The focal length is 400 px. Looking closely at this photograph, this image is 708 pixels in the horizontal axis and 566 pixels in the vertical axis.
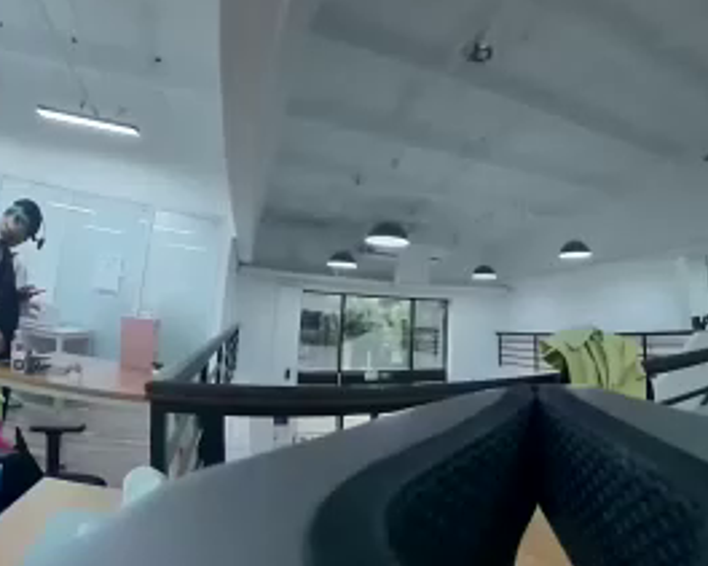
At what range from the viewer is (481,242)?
751.0 cm

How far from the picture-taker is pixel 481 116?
4.183 meters

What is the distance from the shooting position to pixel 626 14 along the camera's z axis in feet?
6.998

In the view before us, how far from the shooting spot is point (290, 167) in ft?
19.430

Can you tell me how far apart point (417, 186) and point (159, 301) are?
3.756 m

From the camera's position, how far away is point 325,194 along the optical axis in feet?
21.778

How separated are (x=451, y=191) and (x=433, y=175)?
0.631 m

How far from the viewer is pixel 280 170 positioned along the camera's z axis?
6050mm

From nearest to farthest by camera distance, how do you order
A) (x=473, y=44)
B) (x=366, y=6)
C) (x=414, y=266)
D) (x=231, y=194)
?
(x=473, y=44) → (x=366, y=6) → (x=231, y=194) → (x=414, y=266)

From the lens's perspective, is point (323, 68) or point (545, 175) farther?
point (545, 175)

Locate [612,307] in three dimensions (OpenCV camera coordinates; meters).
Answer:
(4.023, 0.553, 5.650)

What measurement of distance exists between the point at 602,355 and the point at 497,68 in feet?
10.067

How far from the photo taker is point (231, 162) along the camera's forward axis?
284.0 centimetres

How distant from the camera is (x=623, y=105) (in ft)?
11.014

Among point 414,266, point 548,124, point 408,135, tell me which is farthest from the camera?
point 414,266

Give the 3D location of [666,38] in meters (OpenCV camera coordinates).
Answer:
(2.433, -1.993, 2.223)

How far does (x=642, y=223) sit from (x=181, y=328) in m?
6.419

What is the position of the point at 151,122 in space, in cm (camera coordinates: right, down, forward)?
(-258.5, -180.8, 493.8)

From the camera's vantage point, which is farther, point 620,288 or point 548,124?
point 620,288

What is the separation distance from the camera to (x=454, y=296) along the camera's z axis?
7323 mm

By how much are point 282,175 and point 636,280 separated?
5.718 metres

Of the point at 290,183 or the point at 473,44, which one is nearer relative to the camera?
the point at 473,44

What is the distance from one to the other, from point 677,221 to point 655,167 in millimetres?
909
